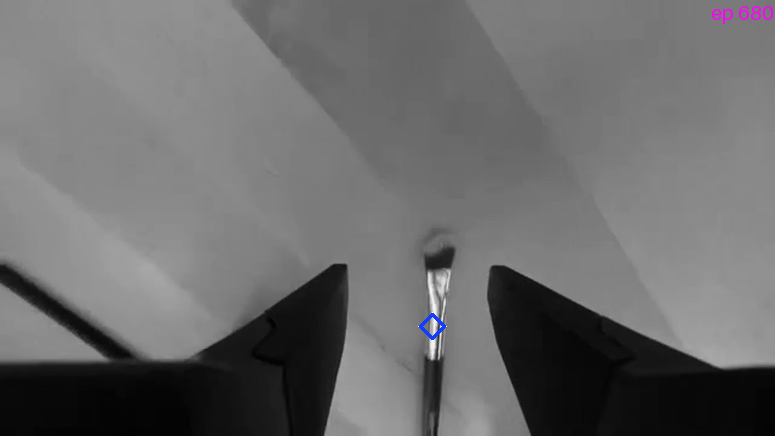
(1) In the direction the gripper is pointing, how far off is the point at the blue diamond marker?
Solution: It's 0.030 m.
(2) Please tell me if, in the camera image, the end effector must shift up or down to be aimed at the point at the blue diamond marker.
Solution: Shift down.
